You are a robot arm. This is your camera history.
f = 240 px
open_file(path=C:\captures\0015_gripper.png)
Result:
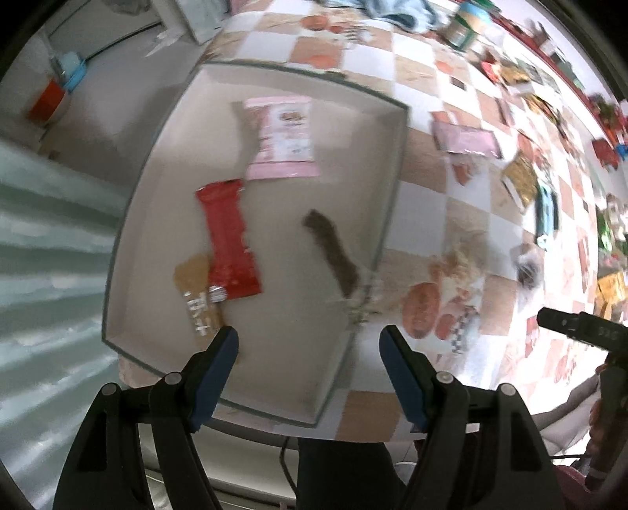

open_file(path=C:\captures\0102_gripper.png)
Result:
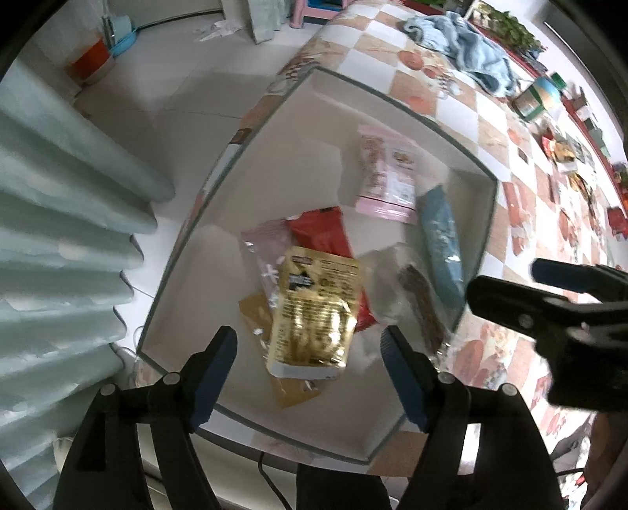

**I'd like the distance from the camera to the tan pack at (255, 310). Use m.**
0.151

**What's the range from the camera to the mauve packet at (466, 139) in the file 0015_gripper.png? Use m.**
0.180

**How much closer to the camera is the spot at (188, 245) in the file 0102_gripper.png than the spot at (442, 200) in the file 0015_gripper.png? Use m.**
0.040

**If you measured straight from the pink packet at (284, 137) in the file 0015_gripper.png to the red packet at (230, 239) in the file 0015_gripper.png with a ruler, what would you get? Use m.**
0.082

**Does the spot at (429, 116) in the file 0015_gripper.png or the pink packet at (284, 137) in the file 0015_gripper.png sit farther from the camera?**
spot at (429, 116) in the file 0015_gripper.png

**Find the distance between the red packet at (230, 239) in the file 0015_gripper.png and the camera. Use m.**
0.156

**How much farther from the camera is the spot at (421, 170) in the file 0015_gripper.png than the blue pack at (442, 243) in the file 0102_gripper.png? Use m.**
0.029

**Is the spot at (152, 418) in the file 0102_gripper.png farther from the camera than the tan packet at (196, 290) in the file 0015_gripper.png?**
nope

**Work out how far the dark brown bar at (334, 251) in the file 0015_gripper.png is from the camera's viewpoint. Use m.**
0.147

